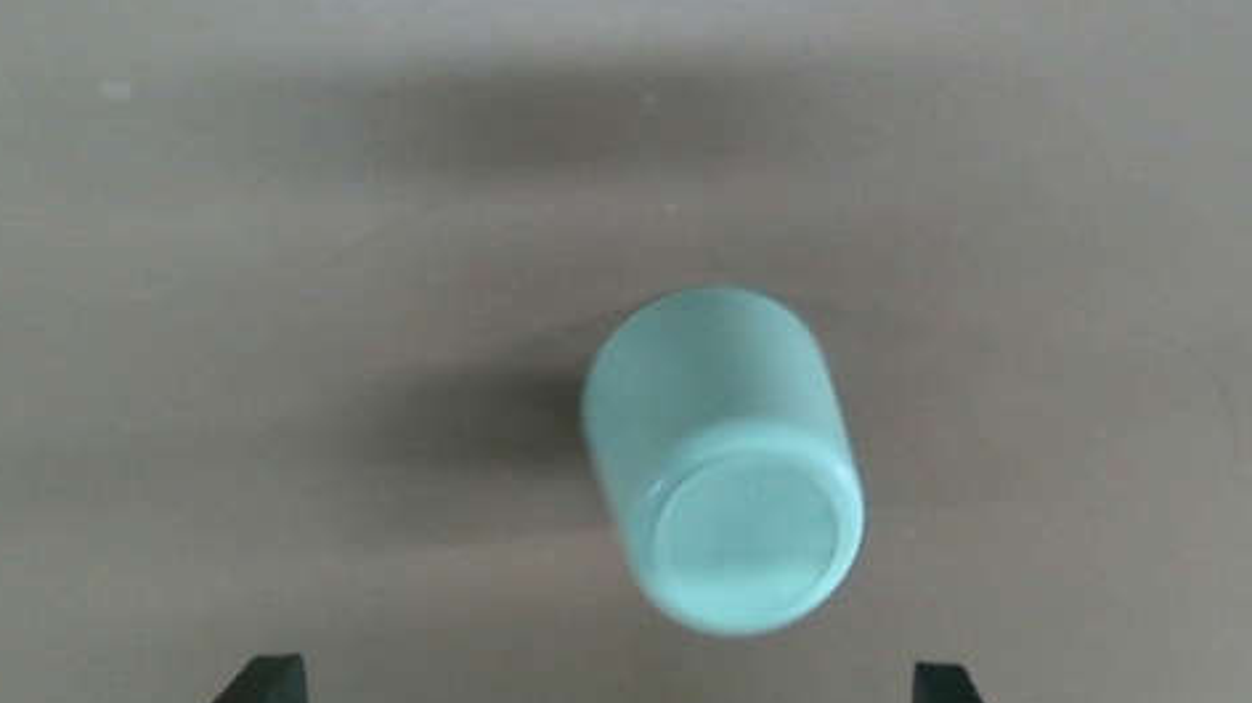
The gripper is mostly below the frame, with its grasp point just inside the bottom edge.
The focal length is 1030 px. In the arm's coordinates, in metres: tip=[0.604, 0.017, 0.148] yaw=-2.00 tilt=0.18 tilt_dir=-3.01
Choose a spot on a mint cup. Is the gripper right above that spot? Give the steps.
Mint cup: pixel (720, 460)
Going straight down, the gripper lands at: (601, 429)
Gap right in the image ≈ 0.026 m
Gap up in the image ≈ 0.008 m (measured parallel to the ground, though from here the point appears below the landing spot)
Image right, in the arm's axes = (cos(yaw), sin(yaw)) = (cos(-2.00), sin(-2.00)) = (-0.416, -0.909)
Image up, in the arm's axes = (-sin(yaw), cos(yaw)) = (0.909, -0.416)
Move = gap right × image right + gap up × image up = 0.026 × (-0.416, -0.909) + 0.008 × (0.909, -0.416) = (-0.004, -0.027) m
New position = tip + move = (0.604, 0.017) + (-0.004, -0.027) = (0.600, -0.010) m
Length of the move = √((-0.004)² + (-0.027)²) = 0.027 m
Lined up (within 0.02 m)? 0.027 ≥ 0.02, so no
